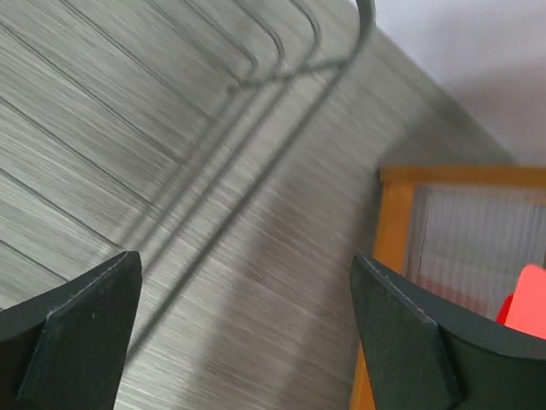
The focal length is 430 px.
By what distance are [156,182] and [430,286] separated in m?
0.227

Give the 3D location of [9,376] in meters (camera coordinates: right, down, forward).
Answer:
(-0.042, 0.028, 0.066)

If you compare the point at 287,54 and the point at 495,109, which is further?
the point at 495,109

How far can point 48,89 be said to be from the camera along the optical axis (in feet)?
0.779

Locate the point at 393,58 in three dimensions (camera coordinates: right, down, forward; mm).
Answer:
(88, -107, 319)

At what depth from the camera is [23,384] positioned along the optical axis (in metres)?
0.070

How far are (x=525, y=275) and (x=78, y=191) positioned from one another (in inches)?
8.98

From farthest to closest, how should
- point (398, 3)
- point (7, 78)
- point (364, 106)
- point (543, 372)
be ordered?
1. point (364, 106)
2. point (398, 3)
3. point (7, 78)
4. point (543, 372)

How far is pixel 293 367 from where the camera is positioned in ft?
1.022

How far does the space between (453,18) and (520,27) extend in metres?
0.038

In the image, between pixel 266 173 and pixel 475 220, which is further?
pixel 475 220

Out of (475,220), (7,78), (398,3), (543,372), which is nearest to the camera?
(543,372)

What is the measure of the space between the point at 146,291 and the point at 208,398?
0.089 meters

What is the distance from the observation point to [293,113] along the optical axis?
0.294m

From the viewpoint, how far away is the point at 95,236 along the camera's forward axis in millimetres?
254

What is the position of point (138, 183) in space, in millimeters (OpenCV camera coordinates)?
(-83, -13, 261)

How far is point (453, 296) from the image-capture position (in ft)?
1.157

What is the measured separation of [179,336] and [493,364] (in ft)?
0.802

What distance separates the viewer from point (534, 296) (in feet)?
0.532

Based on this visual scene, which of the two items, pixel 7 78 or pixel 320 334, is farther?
pixel 320 334

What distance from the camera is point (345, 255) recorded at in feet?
1.047

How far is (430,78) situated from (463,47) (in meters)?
0.046

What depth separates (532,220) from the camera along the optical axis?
0.369 m
